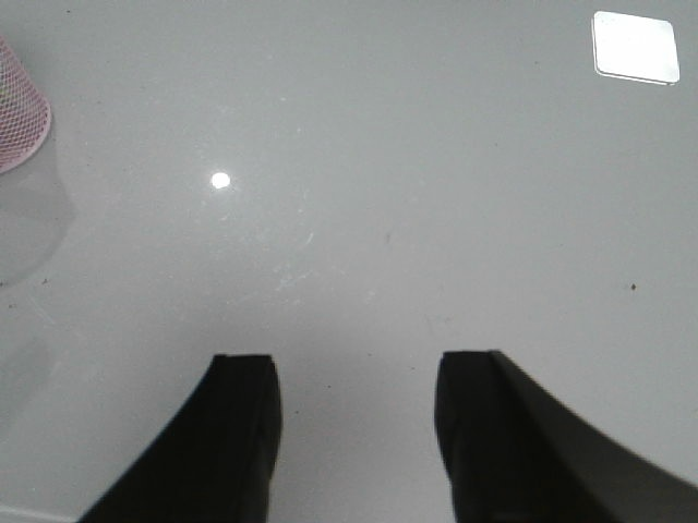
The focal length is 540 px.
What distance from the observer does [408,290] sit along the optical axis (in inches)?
12.49

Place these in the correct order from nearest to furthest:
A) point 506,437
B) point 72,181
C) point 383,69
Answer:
point 506,437
point 72,181
point 383,69

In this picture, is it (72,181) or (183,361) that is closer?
(183,361)

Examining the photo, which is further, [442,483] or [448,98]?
[448,98]

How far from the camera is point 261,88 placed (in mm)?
376

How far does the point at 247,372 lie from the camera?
0.333 ft

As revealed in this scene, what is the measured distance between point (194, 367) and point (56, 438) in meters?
0.074

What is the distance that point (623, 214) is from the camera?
0.347 metres

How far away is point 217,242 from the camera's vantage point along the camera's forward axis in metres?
0.324

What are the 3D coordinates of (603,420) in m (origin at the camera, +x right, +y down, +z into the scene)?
(0.139, 0.092, 0.291)

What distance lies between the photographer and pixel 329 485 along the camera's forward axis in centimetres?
27.1

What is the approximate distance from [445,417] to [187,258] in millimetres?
244

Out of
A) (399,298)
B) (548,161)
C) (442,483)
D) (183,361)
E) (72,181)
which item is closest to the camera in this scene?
(442,483)

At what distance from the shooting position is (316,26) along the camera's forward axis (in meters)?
0.404

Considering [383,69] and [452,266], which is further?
[383,69]

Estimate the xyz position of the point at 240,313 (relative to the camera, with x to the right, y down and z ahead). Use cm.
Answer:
(-6.0, 3.7, 30.6)

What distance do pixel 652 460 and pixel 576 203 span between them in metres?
0.155

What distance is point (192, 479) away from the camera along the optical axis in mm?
76

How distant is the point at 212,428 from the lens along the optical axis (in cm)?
8.6

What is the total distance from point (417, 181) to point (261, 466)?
0.278 m

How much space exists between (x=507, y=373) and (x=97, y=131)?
0.335 metres

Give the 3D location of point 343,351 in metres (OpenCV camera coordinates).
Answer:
(-0.001, 0.057, 0.300)

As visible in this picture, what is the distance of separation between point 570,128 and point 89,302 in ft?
1.079
